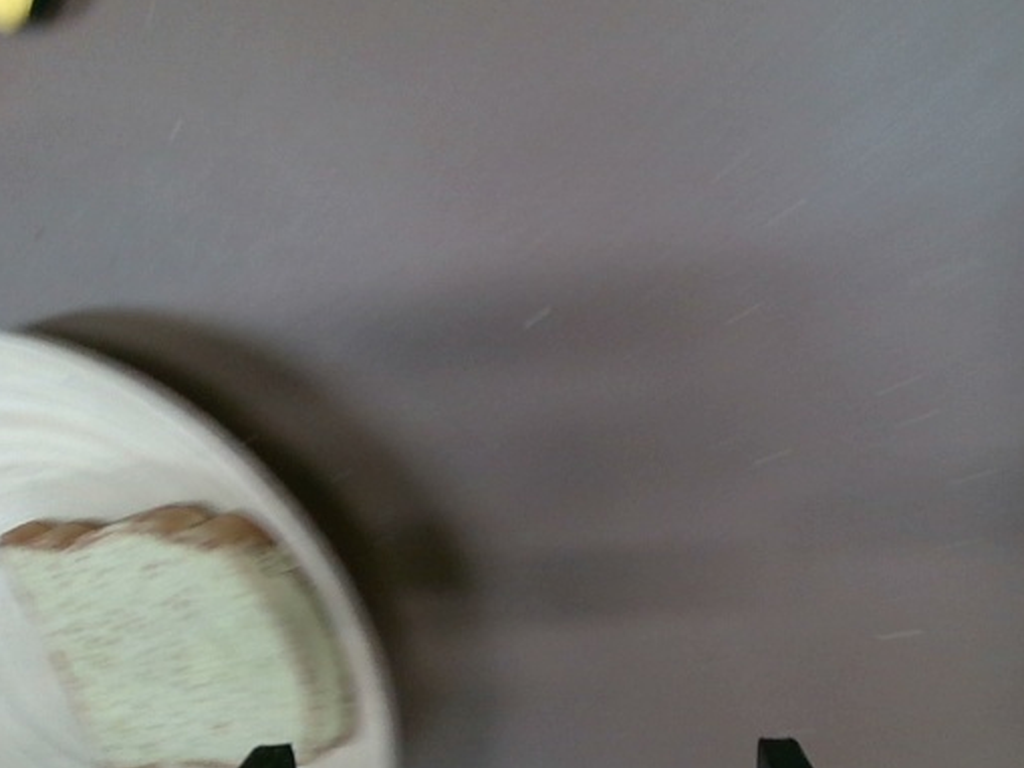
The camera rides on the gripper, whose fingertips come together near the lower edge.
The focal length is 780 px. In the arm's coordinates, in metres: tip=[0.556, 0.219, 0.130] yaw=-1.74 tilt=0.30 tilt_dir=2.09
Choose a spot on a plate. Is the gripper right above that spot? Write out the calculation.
Plate: pixel (43, 432)
Where the gripper would land: (632, 524)
Gap right in the picture: about -0.230 m
Gap up in the picture: about 0.030 m
Picture right, in the arm's axes = (cos(yaw), sin(yaw)) = (cos(-1.74), sin(-1.74)) = (-0.168, -0.986)
Picture up, in the arm's axes = (-sin(yaw), cos(yaw)) = (0.986, -0.168)
Move = gap right * picture right + gap up * picture up = -0.230 * (-0.168, -0.986) + 0.030 * (0.986, -0.168) = (0.068, 0.222) m
New position = tip + move = (0.556, 0.219) + (0.068, 0.222) = (0.624, 0.441) m
Length of the move = sqrt(0.068^2 + 0.222^2) = 0.232 m
Lined up (within 0.02 m)? 0.232 >= 0.02, so no
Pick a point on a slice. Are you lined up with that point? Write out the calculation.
Slice: pixel (192, 648)
Where the gripper would land: (632, 524)
Gap right in the picture: about -0.169 m
Gap up in the picture: about -0.052 m
Picture right, in the arm's axes = (cos(yaw), sin(yaw)) = (cos(-1.74), sin(-1.74)) = (-0.168, -0.986)
Picture up, in the arm's axes = (-sin(yaw), cos(yaw)) = (0.986, -0.168)
Move = gap right * picture right + gap up * picture up = -0.169 * (-0.168, -0.986) + (-0.052) * (0.986, -0.168) = (-0.023, 0.175) m
New position = tip + move = (0.556, 0.219) + (-0.023, 0.175) = (0.533, 0.394) m
Length of the move = sqrt((-0.023)^2 + 0.175^2) = 0.177 m
Lined up (within 0.02 m)? 0.177 >= 0.02, so no
